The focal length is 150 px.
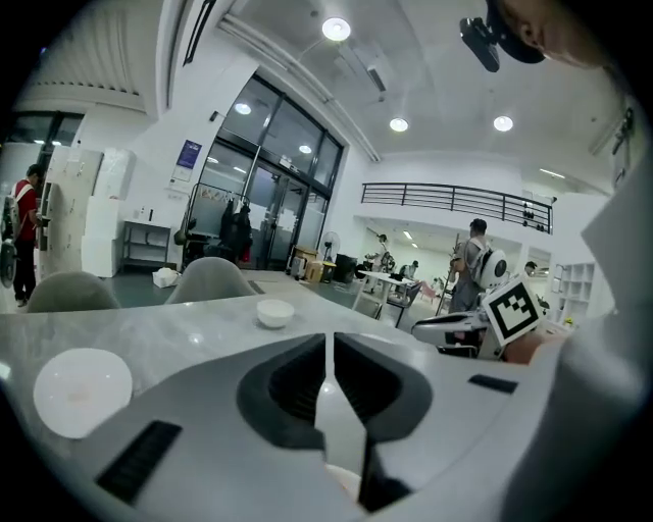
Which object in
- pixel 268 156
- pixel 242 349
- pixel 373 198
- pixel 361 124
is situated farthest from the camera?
pixel 373 198

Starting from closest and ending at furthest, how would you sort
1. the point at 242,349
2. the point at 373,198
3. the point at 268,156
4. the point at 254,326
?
the point at 242,349 → the point at 254,326 → the point at 268,156 → the point at 373,198

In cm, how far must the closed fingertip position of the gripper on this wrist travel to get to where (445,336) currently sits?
19.2

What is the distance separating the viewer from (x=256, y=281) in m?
2.695

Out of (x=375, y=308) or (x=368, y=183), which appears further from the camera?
(x=368, y=183)

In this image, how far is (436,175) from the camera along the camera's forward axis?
3782mm

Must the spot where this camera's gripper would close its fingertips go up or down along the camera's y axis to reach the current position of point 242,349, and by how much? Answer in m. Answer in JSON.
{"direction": "down", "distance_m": 0.133}

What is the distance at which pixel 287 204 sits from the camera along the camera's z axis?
367.3cm

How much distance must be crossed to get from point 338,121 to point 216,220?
14.260ft

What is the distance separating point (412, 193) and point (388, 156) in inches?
73.34

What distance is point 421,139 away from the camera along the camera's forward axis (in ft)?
11.510

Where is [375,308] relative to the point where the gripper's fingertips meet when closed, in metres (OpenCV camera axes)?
(1.007, 0.988, 2.918)

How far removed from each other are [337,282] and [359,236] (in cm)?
246.4

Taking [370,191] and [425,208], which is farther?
[370,191]

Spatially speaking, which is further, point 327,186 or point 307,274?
point 327,186

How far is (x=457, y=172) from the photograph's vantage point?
3.363 metres

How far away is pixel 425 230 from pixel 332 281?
356.7 centimetres

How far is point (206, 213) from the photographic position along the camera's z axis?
2.255 meters

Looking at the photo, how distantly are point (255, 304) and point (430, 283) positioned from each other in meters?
6.268

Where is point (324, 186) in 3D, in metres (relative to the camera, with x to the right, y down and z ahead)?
(-0.066, -2.215, 4.423)

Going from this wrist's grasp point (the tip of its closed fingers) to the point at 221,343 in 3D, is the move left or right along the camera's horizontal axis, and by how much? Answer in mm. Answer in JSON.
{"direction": "left", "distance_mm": 225}

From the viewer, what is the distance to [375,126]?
146.90 inches

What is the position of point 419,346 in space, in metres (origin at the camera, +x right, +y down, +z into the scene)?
(0.319, 0.303, 0.440)

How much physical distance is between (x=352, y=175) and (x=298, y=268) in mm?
3674

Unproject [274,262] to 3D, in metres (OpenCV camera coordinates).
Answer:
(-1.331, 0.104, 3.799)

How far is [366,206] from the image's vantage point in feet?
17.220

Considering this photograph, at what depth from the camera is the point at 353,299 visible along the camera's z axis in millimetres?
3267
